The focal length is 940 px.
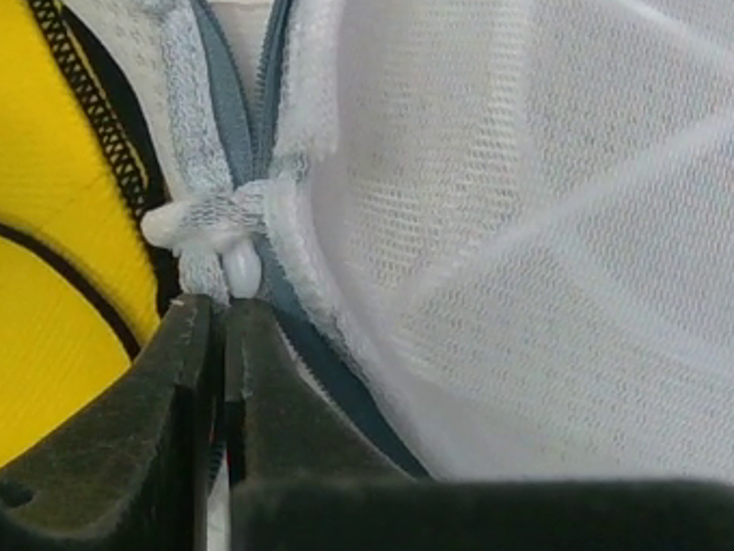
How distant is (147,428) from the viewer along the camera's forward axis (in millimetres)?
91

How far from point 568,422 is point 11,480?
108 mm

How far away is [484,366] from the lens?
0.16 metres

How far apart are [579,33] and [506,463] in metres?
0.07

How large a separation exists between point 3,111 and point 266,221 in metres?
0.07

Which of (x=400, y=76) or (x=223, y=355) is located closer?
(x=223, y=355)

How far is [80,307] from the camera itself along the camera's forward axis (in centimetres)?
18.1

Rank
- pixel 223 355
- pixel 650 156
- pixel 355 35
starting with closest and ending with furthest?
1. pixel 223 355
2. pixel 355 35
3. pixel 650 156

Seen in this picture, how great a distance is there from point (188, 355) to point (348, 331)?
3.2 centimetres

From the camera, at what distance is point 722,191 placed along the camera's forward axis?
0.17m

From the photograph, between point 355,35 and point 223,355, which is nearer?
point 223,355

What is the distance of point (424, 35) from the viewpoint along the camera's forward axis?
6.13 inches

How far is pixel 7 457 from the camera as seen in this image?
19.3cm

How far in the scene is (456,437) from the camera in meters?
0.15

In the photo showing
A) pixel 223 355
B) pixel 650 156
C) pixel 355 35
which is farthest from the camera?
pixel 650 156

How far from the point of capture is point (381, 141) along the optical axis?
0.500 ft

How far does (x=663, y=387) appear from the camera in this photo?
0.17 metres

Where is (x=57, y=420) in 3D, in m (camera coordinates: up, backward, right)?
(-0.029, -0.188, -0.063)

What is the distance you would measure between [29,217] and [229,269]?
0.203ft

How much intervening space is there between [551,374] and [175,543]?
3.98 inches

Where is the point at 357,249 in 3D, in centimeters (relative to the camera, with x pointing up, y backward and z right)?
(0.4, -14.8, -0.2)

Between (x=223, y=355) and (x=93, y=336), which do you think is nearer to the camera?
(x=223, y=355)

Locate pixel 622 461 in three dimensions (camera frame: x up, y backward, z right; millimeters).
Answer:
(-31, -168, 43)
